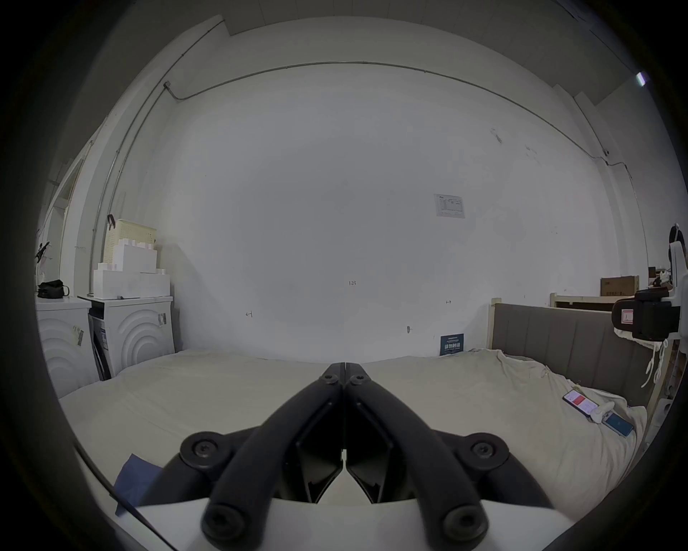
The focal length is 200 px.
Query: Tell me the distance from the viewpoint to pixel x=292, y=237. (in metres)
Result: Depth: 1.206 m.
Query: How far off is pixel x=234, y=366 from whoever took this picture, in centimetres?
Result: That's 90.3 cm.
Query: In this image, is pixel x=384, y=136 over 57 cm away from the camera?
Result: Yes.
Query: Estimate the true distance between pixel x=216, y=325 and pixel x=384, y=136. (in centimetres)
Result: approx 177.9 cm
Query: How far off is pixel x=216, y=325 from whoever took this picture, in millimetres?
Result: Roughly 1173 mm from the viewpoint.
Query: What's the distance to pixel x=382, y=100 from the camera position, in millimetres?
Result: Estimated at 1274 mm.
